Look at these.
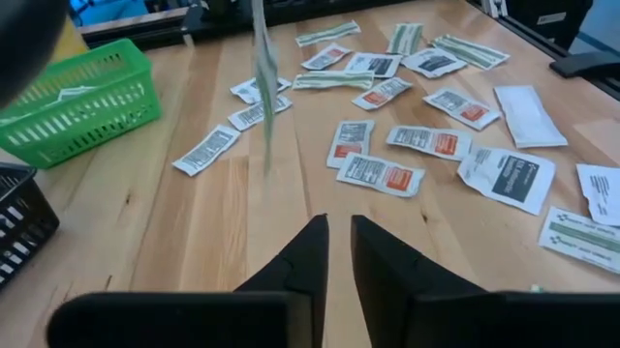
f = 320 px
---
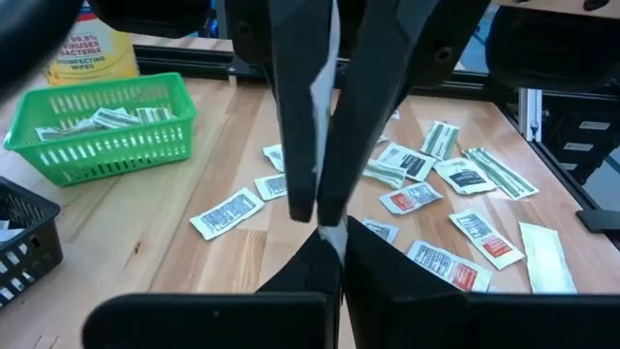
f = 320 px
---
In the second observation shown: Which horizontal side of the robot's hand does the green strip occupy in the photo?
right
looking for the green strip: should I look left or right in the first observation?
right
